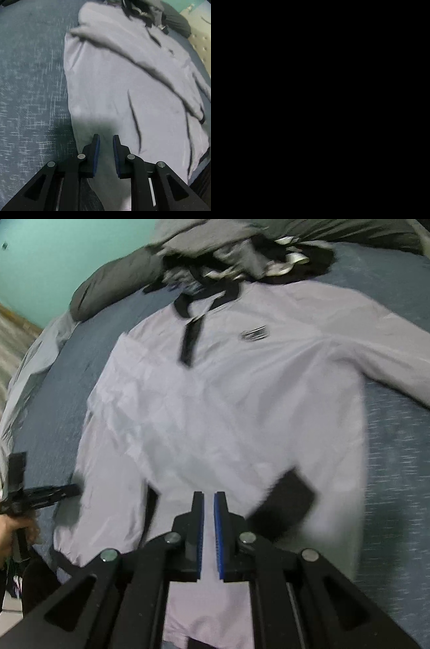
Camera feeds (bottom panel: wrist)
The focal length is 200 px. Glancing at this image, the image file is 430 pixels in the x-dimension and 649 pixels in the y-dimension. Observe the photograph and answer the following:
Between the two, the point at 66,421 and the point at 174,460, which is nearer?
the point at 174,460

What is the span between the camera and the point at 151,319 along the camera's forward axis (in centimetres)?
42.9

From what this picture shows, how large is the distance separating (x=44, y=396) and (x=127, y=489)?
0.83m

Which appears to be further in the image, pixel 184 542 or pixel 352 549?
pixel 352 549

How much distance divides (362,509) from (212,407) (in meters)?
0.20

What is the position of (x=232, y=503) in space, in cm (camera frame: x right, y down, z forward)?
(1.6, 6.2, 17.5)

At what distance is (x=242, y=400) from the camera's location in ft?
0.82

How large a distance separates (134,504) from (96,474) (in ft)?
0.37

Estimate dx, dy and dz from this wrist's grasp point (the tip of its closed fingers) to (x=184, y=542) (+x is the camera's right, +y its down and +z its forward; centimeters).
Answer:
(-0.9, 0.1, -5.2)

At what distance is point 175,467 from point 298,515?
135 millimetres

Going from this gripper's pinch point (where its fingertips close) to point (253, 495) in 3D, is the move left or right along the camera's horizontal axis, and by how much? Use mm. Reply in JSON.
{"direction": "right", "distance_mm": 37}

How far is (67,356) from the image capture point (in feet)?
2.37

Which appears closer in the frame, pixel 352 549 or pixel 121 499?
pixel 352 549

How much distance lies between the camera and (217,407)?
0.769 ft

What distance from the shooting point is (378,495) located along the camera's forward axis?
150 millimetres

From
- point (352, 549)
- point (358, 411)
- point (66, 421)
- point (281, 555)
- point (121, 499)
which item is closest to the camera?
point (281, 555)

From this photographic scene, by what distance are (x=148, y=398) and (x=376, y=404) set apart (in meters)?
0.32

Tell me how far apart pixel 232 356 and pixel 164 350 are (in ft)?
0.46

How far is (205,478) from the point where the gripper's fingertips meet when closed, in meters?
0.07

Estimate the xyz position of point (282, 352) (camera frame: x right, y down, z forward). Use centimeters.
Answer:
(9.2, -11.1, 25.1)

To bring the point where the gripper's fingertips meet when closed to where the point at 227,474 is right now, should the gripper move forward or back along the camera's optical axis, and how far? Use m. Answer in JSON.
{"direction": "forward", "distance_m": 0.062}

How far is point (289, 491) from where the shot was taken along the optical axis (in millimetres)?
159

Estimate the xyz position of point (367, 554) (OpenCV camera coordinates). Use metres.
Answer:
(0.140, 0.105, 0.121)

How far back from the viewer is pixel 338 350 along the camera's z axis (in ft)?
0.67

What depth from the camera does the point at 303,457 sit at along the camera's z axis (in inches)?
7.80

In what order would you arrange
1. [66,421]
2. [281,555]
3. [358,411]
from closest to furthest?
[281,555] → [358,411] → [66,421]

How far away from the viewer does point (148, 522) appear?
0.21 meters
